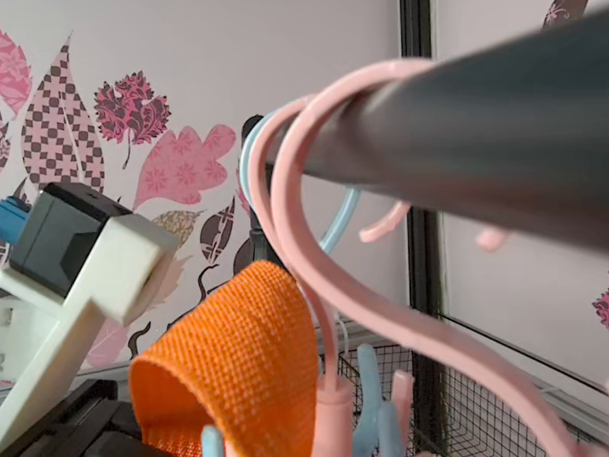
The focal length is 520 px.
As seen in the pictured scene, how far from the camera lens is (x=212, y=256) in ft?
2.18

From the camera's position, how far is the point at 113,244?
0.18 metres

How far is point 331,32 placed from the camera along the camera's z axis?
2.248 feet

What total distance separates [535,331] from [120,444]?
1.682ft

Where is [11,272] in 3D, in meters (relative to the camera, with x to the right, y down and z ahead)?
(-0.102, 0.014, 0.179)

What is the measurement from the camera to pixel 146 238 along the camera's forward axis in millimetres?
178

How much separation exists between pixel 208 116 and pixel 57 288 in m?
0.49

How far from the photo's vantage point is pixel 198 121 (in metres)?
0.64

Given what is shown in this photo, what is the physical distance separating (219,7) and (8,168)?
0.997ft

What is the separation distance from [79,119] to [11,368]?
0.47m

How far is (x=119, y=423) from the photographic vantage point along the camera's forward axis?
0.653ft

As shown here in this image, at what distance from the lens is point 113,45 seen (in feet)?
1.96

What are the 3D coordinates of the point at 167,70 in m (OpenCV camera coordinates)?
(-0.168, -0.180, 0.621)

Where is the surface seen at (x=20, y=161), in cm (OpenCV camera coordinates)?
(-32.3, -7.2, 57.8)

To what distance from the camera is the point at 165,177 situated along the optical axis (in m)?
0.63

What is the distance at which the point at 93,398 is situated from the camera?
0.22m
